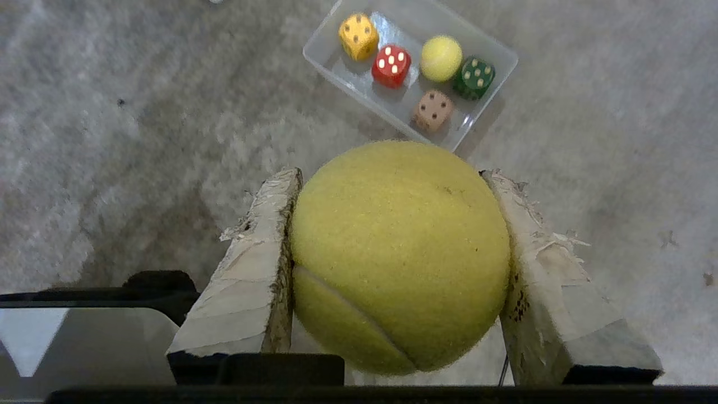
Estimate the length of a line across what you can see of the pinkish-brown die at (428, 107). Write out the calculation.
Actual size: about 4.9 cm
Edge pixels: (419, 101), (446, 120)
Size in pixels = sqrt((446 - 419)^2 + (120 - 101)^2) = 33 px
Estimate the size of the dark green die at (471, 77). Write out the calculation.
Actual size: about 4.9 cm
Edge pixels: (458, 70), (488, 87)
Size in pixels = sqrt((488 - 458)^2 + (87 - 70)^2) = 34 px
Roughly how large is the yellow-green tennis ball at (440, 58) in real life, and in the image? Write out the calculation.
Actual size: about 5.8 cm
Edge pixels: (421, 56), (461, 61)
Size in pixels = sqrt((461 - 421)^2 + (61 - 56)^2) = 40 px
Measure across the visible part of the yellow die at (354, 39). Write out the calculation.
Actual size: about 5.5 cm
Edge pixels: (343, 47), (374, 26)
Size in pixels = sqrt((374 - 343)^2 + (47 - 26)^2) = 37 px
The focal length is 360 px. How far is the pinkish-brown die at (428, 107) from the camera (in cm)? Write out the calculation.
Depth = focal length * actual size / size in pixels = 360 * 4.9 / 33 = 53.5 cm
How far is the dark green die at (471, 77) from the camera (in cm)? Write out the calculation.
Depth = focal length * actual size / size in pixels = 360 * 4.9 / 34 = 51.9 cm
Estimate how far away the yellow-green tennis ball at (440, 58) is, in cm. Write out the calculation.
Depth = focal length * actual size / size in pixels = 360 * 5.8 / 40 = 52.2 cm
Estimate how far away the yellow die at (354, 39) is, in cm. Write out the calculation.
Depth = focal length * actual size / size in pixels = 360 * 5.5 / 37 = 53.5 cm
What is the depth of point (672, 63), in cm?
57.0
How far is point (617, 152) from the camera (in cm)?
56.7
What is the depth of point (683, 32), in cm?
57.1
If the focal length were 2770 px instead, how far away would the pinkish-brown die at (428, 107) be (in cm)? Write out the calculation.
Depth = focal length * actual size / size in pixels = 2770 * 4.9 / 33 = 411.3 cm
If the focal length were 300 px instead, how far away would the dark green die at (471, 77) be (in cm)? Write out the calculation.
Depth = focal length * actual size / size in pixels = 300 * 4.9 / 34 = 43.2 cm
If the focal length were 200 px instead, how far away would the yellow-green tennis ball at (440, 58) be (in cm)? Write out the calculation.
Depth = focal length * actual size / size in pixels = 200 * 5.8 / 40 = 29.0 cm
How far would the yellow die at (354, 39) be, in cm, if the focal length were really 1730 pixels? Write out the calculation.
Depth = focal length * actual size / size in pixels = 1730 * 5.5 / 37 = 257.2 cm
